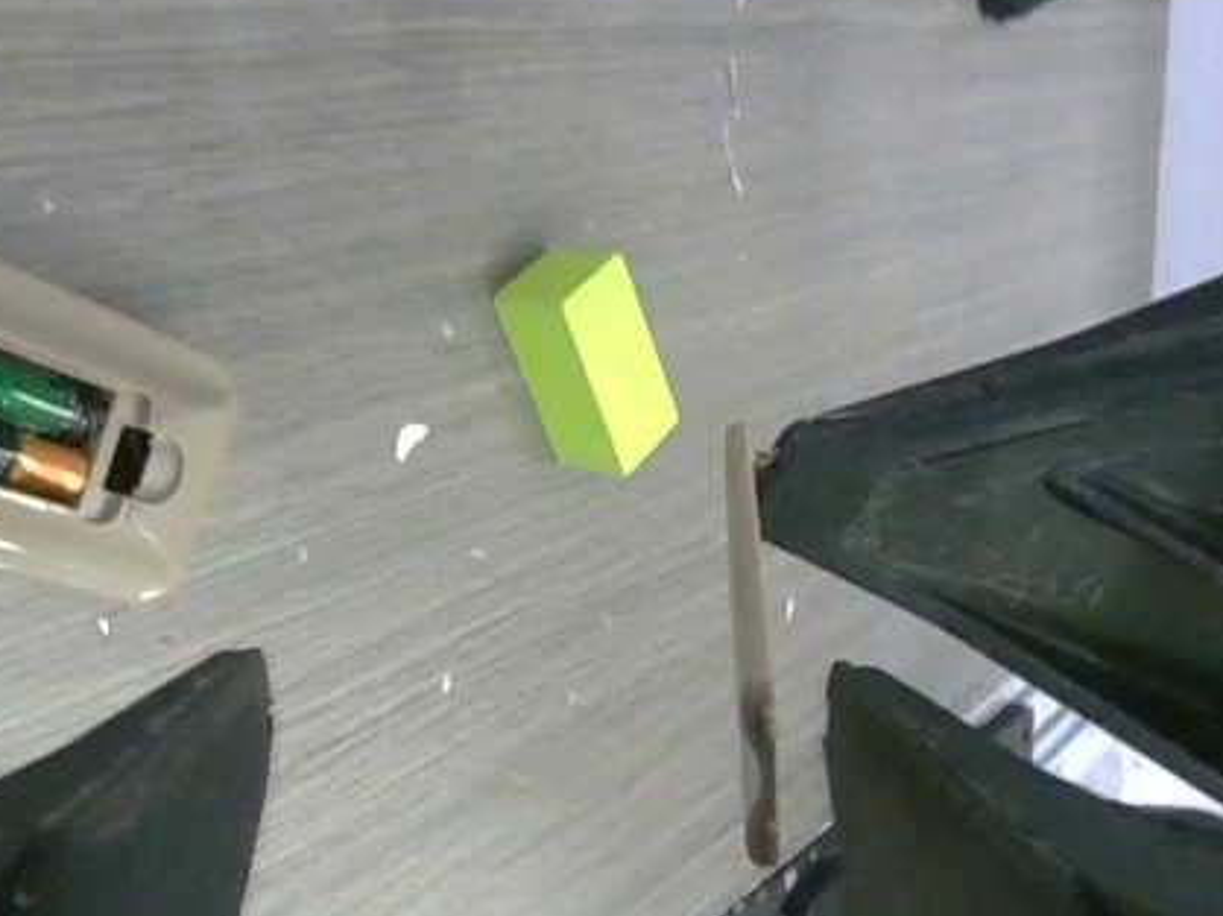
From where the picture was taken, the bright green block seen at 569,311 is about 29.3cm away.
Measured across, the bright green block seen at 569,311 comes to 3.2cm.
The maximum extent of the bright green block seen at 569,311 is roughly 5.7cm.
